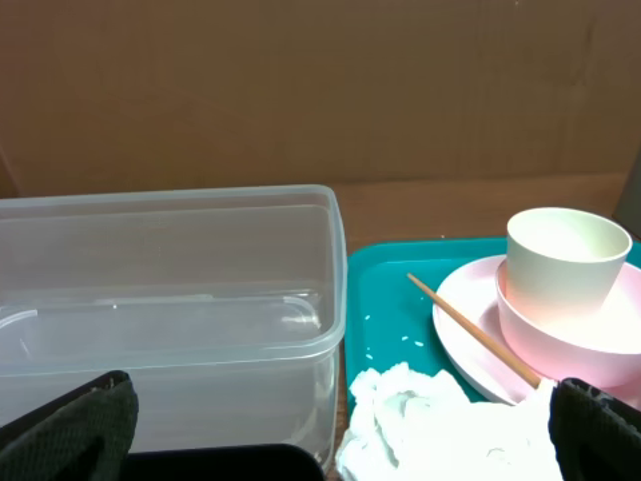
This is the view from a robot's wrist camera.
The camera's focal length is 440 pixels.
What is the depth value of the point at (434, 106)?
A. 47 in B. 5 in C. 22 in D. 10 in
Answer: C.
checking depth order, the point at (516, 48) or the pink bowl at pixel (625, 334) nearer the camera?
A. the point at (516, 48) B. the pink bowl at pixel (625, 334)
Answer: B.
ok so the napkin at pixel (452, 428) and the point at (482, 194), which one is further away from the camera in this shot
A. the napkin at pixel (452, 428) B. the point at (482, 194)
Answer: B.
When you look at this picture and think about how far things are from the camera, which would you say is nearer, the pink plate at pixel (458, 334) or the cream cup at pixel (566, 261)?
A. the pink plate B. the cream cup
Answer: B.
Quick one: the point at (38, 425) or the point at (418, 366), which is farther out from the camera?
A. the point at (418, 366) B. the point at (38, 425)
Answer: A.
Measure how far the point at (482, 194) and the pink bowl at pixel (625, 334) are from each other.
A. 19 in B. 12 in
Answer: B.
Which of the point at (26, 140) and the point at (245, 254) is at the greater distance from the camera?
A. the point at (245, 254) B. the point at (26, 140)
Answer: B.
Tell me how far it is between the pink plate at pixel (458, 334) and the napkin at pixel (452, 428).
A. 2 in B. 4 in
Answer: B.
